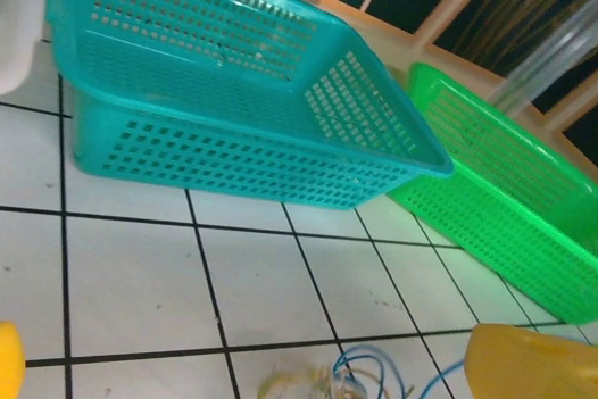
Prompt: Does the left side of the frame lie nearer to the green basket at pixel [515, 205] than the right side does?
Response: no

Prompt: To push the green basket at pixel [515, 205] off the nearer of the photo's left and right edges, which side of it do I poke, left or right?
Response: left

